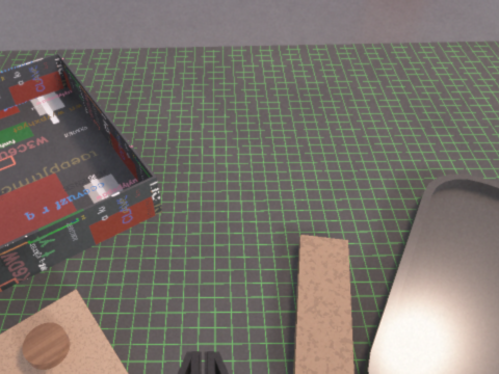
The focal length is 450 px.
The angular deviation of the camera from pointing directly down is 42 deg.
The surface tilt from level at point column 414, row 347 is 0 deg.
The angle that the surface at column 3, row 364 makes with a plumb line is 90 deg.
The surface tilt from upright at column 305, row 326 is 90 deg.
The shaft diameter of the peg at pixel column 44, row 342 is 0.8 inches.
